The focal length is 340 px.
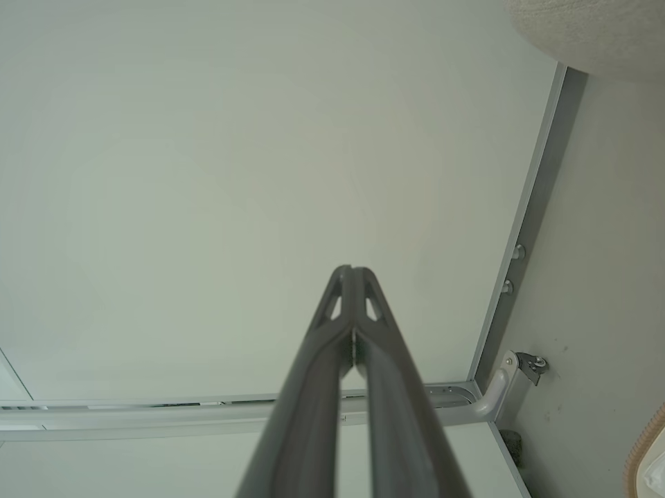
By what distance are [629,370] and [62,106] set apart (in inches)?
39.01

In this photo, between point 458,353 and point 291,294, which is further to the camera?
point 458,353

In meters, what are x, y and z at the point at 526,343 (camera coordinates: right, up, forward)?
(0.456, -0.222, 0.779)

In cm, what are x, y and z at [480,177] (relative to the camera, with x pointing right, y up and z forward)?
(28.4, 13.7, 64.2)

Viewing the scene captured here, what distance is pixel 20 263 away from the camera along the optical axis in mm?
650

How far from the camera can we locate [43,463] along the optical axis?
69.9 cm

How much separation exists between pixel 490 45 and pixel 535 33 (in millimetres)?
314

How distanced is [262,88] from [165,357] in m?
0.63

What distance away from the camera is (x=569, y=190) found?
63.5 centimetres

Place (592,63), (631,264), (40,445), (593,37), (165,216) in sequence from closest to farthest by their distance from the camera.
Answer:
(593,37), (592,63), (631,264), (165,216), (40,445)

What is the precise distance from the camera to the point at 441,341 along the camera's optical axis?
844 mm

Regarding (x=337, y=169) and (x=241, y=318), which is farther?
(x=241, y=318)

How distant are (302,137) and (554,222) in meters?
0.53

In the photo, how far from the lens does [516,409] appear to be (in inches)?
32.13

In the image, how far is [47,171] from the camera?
0.57 m

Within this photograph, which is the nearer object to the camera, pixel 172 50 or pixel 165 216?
pixel 172 50

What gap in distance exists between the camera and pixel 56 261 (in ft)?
2.15

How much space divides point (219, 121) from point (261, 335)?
46.7 cm

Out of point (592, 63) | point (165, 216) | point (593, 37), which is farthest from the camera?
point (165, 216)

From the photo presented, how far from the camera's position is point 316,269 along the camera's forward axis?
0.72 m

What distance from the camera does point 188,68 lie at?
0.53 m

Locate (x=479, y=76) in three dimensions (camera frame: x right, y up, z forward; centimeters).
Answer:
(24.7, 29.0, 55.7)

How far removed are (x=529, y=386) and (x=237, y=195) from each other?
2.521 ft
